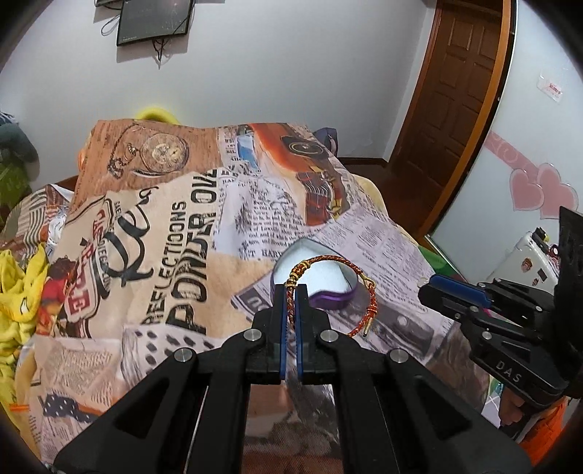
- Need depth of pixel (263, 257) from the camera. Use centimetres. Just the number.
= 29.7
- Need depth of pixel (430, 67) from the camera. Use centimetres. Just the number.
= 127.5
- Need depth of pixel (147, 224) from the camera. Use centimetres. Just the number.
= 27.9
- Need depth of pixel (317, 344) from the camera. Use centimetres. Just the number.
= 7.6
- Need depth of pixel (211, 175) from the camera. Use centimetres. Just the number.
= 36.3
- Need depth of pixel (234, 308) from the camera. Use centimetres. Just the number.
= 23.2
